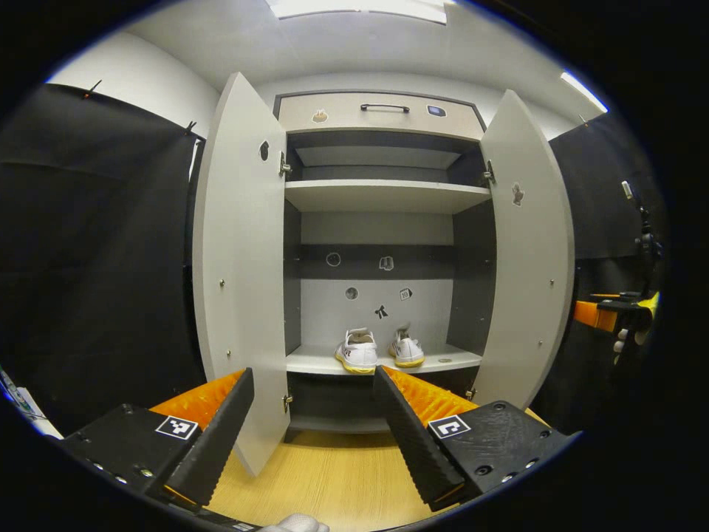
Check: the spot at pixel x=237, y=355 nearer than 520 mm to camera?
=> yes
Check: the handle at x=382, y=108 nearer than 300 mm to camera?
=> no
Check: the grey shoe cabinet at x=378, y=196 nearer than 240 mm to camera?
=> no
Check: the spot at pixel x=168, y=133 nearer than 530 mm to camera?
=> no
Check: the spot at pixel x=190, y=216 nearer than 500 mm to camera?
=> no
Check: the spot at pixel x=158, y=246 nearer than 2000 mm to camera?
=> yes
